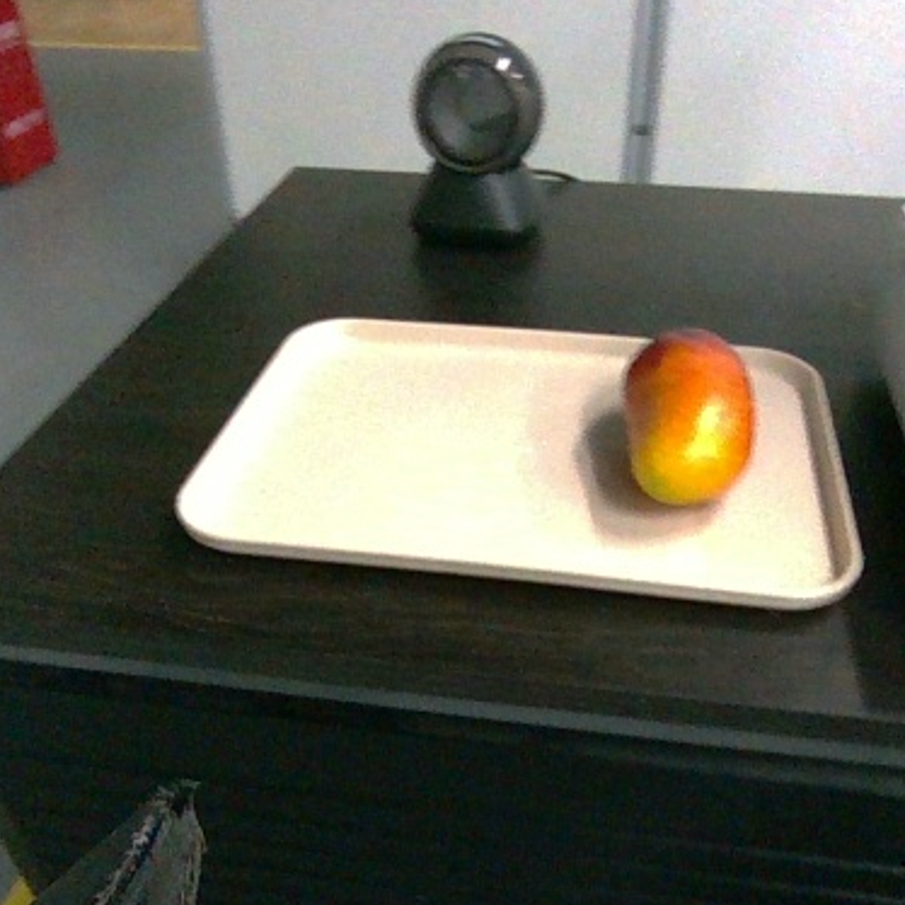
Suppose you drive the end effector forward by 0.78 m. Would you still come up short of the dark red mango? No
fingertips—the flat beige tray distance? 0.406 m away.
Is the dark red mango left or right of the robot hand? The answer is right.
